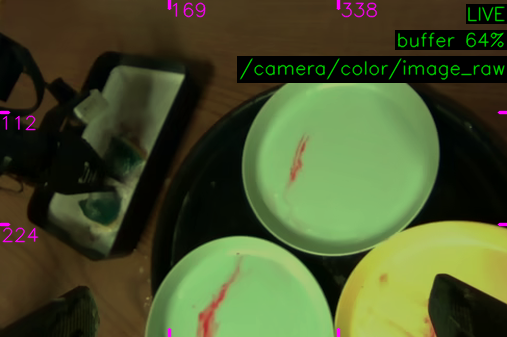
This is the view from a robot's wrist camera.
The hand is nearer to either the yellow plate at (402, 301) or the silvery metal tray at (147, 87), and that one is the yellow plate.
